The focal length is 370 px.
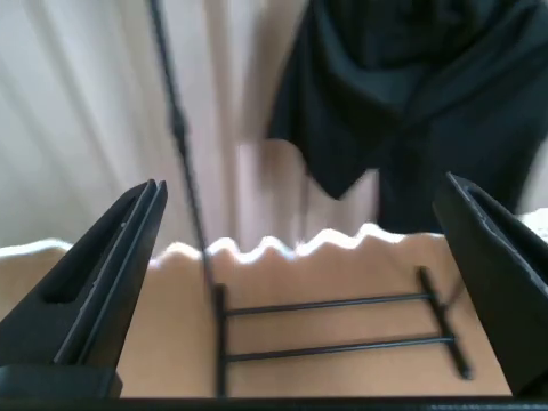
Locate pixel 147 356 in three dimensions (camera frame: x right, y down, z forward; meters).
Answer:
(-0.425, 0.512, 1.247)

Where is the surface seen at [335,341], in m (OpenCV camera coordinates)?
(0.210, 0.468, 1.268)

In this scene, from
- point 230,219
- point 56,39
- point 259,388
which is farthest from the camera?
point 230,219

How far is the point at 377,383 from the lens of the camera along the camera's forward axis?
115.9 cm

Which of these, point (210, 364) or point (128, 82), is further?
point (210, 364)

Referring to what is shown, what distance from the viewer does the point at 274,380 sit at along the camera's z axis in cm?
118.1

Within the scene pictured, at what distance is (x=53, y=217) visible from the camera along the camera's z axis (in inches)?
53.52

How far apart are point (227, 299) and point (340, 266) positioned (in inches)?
18.40

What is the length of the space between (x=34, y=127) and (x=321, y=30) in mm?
889

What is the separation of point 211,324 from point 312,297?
1.253 ft

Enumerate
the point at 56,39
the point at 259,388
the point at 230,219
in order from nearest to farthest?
1. the point at 56,39
2. the point at 259,388
3. the point at 230,219

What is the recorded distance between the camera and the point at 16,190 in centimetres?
125.9

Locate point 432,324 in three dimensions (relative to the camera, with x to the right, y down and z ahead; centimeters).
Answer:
(55.8, 42.1, 130.4)

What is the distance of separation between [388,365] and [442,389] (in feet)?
0.55

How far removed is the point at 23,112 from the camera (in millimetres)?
1059

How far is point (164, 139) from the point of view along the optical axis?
1152 mm

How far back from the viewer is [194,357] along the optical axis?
1238 millimetres

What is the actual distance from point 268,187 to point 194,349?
2.017 feet

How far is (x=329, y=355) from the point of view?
123.5 cm

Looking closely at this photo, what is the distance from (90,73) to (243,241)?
79.7 centimetres

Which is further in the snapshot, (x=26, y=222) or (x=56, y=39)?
(x=26, y=222)

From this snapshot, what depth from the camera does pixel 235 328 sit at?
131.0 cm

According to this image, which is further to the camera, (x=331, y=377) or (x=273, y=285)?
(x=273, y=285)
